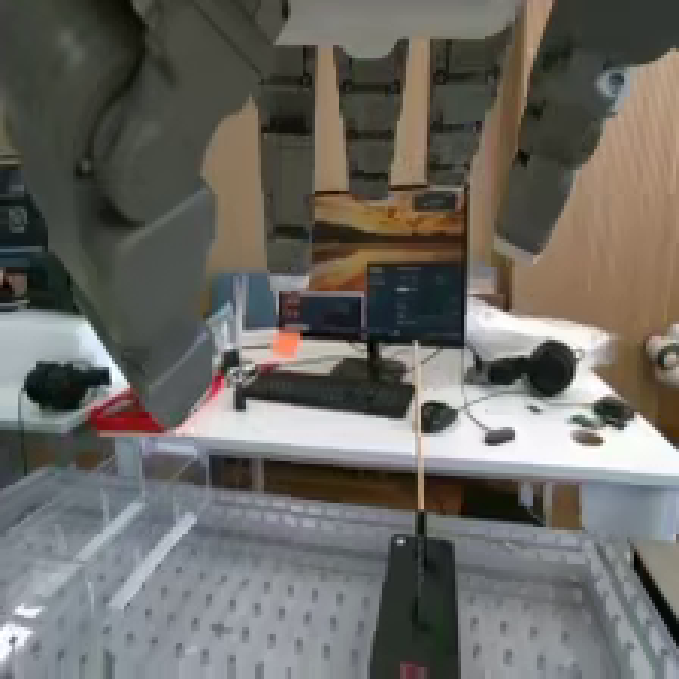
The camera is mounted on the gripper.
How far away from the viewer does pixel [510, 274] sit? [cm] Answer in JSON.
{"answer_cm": 252.8}
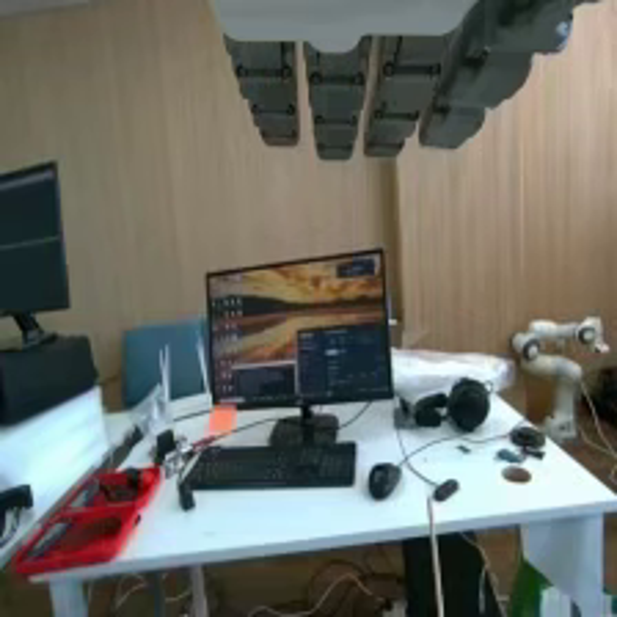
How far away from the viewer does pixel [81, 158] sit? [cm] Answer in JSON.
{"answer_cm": 259.8}
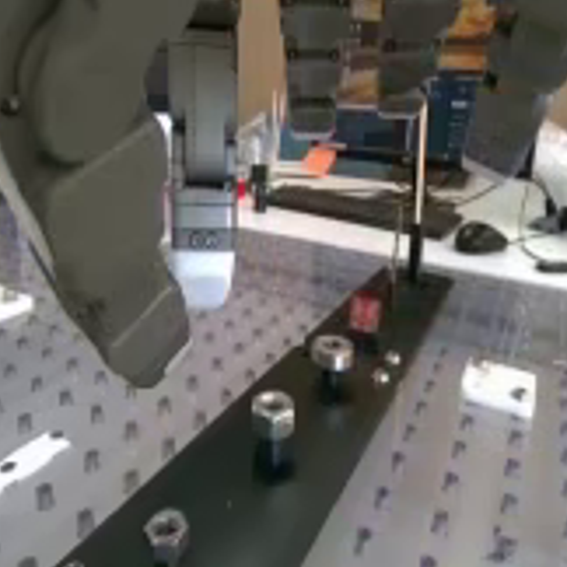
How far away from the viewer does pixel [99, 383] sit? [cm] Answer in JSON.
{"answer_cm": 27.7}
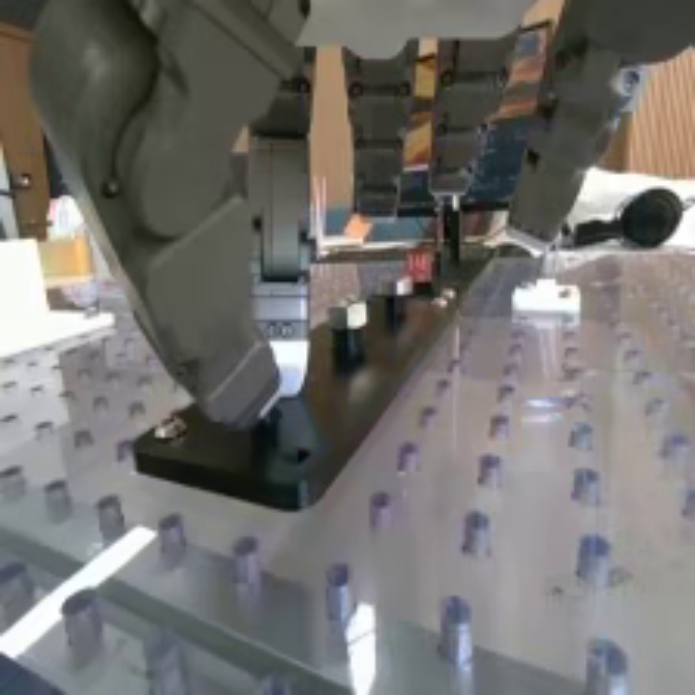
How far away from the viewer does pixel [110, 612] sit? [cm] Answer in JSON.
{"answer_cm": 8.8}
